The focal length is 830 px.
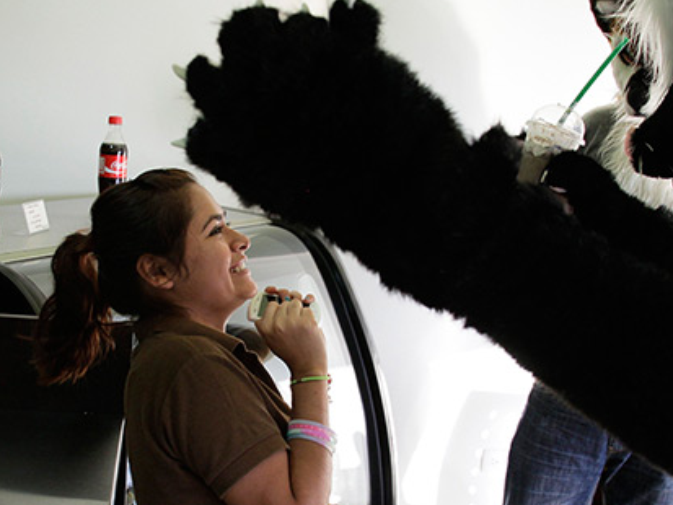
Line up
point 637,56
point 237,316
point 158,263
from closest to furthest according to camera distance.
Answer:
point 637,56 → point 158,263 → point 237,316

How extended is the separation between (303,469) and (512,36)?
6.00 ft

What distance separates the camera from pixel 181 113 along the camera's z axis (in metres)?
2.19

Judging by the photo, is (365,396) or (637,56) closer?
(637,56)

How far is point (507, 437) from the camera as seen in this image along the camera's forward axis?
2.68 metres

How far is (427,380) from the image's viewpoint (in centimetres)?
258

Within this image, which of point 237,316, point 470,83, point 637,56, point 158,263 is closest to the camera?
point 637,56

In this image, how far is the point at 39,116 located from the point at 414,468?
152cm

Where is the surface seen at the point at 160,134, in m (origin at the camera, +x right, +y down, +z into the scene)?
(-0.46, -0.31, 2.19)

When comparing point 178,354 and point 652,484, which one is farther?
point 652,484

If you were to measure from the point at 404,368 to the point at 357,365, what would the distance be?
2.25ft

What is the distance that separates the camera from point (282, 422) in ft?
3.64

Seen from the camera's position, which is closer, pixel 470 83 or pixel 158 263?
pixel 158 263

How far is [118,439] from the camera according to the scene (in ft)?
4.08

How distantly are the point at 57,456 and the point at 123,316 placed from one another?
295 mm

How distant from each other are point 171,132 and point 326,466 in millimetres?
1363

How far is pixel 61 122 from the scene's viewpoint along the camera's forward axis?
2.08 meters

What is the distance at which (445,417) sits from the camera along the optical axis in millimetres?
2615

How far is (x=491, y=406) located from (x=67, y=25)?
65.6 inches

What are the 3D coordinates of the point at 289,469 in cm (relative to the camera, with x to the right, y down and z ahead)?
(-6, 27, 101)

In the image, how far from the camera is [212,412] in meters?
0.99

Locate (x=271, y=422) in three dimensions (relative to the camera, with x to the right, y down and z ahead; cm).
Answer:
(-8, 21, 102)

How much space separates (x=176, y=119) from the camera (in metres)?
2.19
